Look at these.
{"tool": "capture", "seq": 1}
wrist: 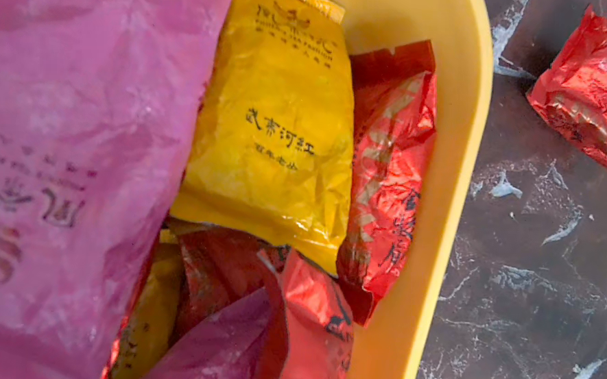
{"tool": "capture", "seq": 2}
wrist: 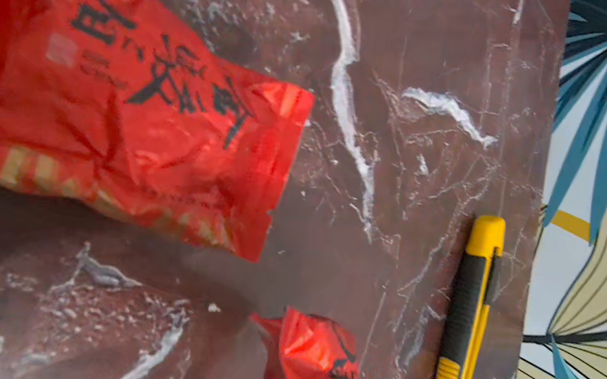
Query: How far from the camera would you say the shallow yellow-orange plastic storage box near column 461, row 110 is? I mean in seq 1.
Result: 17.3 cm
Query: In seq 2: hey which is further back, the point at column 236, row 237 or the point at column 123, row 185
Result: the point at column 236, row 237
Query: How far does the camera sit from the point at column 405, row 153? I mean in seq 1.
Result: 16.9 cm
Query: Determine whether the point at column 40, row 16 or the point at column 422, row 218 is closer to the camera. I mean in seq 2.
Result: the point at column 40, row 16
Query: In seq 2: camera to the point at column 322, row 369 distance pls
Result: 11.1 cm
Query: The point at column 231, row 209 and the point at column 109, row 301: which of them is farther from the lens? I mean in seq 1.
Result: the point at column 231, row 209
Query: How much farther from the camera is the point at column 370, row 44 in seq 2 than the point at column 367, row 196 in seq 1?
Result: 5.2 cm
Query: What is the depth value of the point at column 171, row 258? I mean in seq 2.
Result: 15.3 cm
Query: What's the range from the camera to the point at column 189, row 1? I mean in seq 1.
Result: 12.3 cm
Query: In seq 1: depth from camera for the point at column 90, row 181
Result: 9.6 cm
